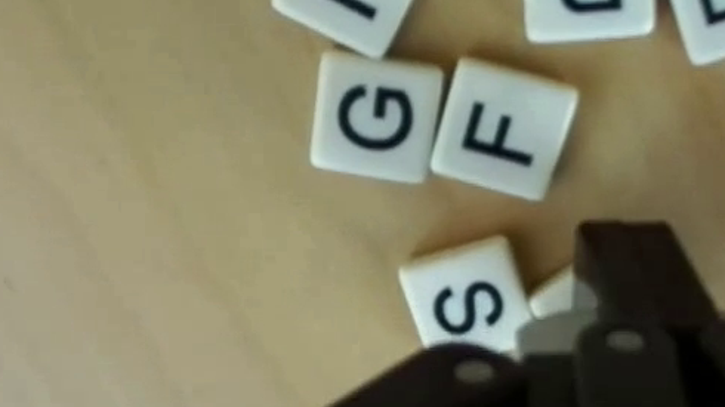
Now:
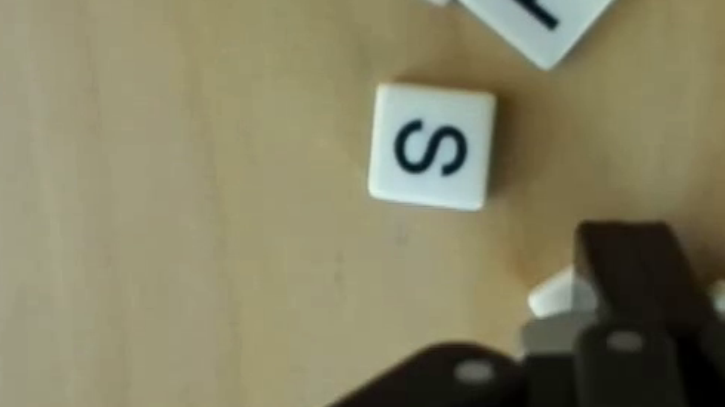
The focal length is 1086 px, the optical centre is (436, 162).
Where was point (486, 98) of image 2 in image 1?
[497, 242]
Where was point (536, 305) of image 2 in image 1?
hidden
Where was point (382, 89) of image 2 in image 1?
[403, 273]
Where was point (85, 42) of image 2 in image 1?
[133, 332]
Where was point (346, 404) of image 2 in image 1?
on the gripper
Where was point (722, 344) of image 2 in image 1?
on the gripper
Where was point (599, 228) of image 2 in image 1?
on the gripper
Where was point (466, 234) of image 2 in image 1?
hidden
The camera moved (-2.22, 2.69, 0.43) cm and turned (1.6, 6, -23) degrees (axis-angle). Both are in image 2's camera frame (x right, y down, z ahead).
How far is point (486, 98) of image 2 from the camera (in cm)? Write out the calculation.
Same point in image 1: (497, 242)
Lens distortion: small
Corrected for the turn = (497, 242) rotated by (-1.6, -6, 23) degrees = (344, 267)
Shift in y = 267 - 98 = 169 px
Pixels from centre = 267 - 162 = 105 px
Depth = (focal length * move down - pixels from centre * move ahead) / shift = (1086 * 2.69 - 105 * 0.43) / 169 = (2921.34 - 45.15) / 169 = 2876.19 / 169 = 17.0 cm
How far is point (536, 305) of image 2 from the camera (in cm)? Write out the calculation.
Same point in image 1: hidden, so can't triangulate
Estimated depth: about 17.8 cm
